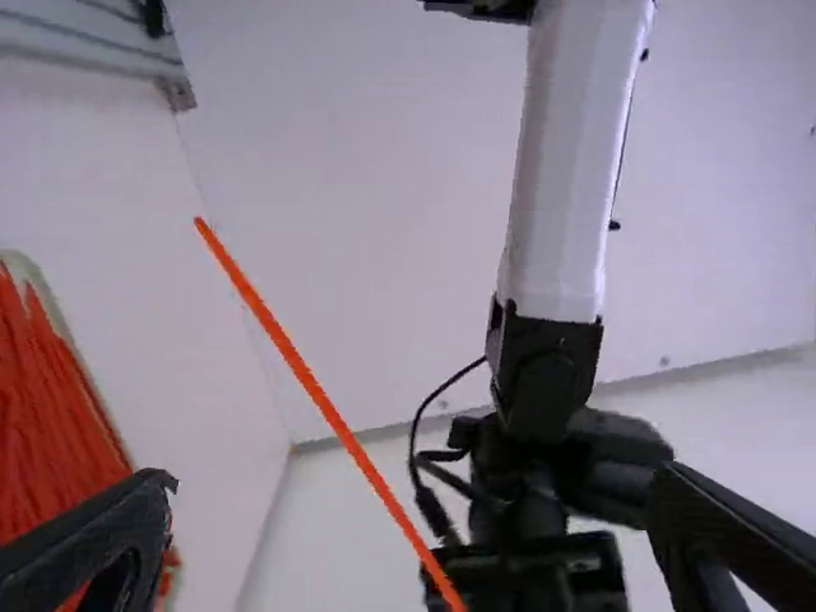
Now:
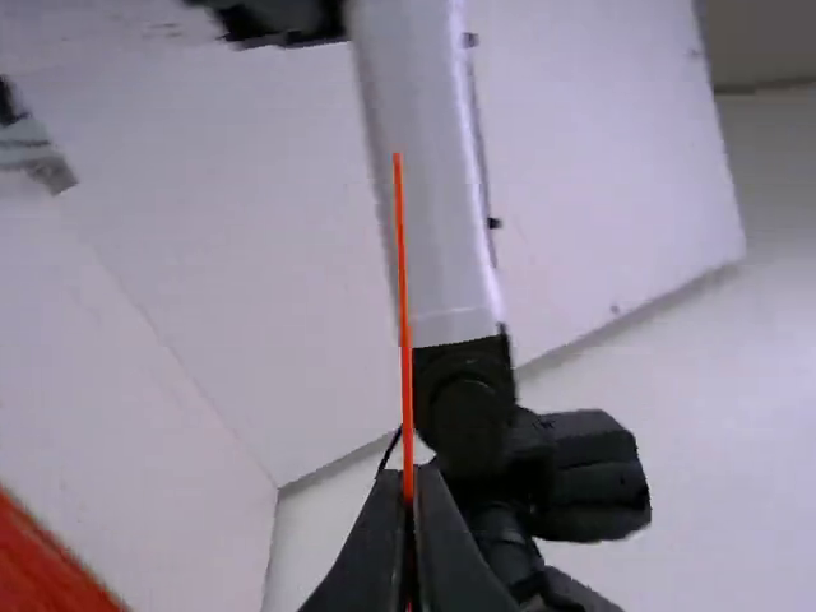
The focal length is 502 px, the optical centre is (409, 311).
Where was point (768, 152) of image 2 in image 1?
out of view
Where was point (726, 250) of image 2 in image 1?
[790, 334]
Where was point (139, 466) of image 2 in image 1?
[186, 379]
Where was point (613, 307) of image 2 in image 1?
[664, 360]
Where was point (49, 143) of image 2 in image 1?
[182, 64]
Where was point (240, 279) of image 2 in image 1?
[315, 235]
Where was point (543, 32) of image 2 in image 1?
[669, 75]
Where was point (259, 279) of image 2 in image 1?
[332, 240]
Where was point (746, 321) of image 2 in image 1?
[795, 408]
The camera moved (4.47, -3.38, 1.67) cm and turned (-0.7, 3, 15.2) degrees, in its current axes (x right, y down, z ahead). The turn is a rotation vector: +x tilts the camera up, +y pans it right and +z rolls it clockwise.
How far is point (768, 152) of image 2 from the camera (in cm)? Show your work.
In image 1: out of view, so can't triangulate
Depth ≈ 133.5 cm
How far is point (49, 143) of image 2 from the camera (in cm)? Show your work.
In image 1: (182, 64)
Lens distortion: small
Without the rotation = (182, 64) rotated by (0.7, -3, -15.2) degrees = (88, 123)
Shift in x = 88 − 49 = 39 px
Pixels from centre = 88 − 409 = -321 px
Depth = (focal length × move right − pixels from centre × move ahead) / shift = (502 × 4.47 − (-321) × 1.67) / 39 = (2243.94 − (-536.07)) / 39 = 2780.01 / 39 = 71.3 cm
